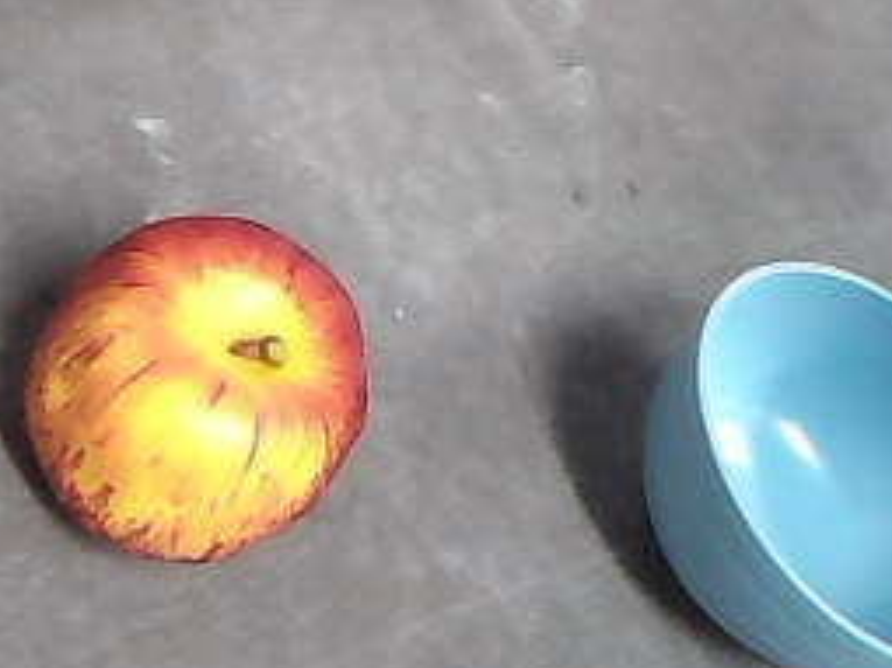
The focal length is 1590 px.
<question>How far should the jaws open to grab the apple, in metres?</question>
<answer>About 0.070 m.</answer>
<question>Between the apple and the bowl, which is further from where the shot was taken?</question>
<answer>The bowl.</answer>
